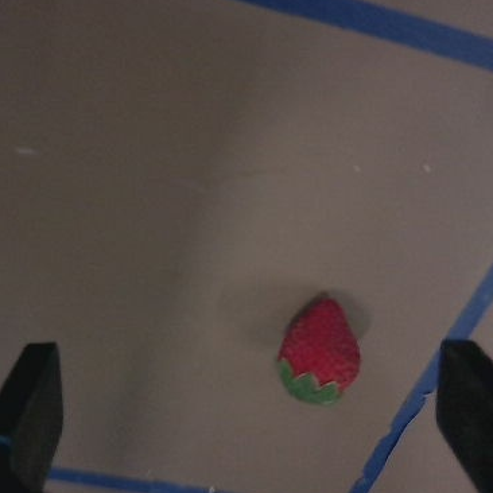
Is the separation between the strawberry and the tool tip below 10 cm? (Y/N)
Y
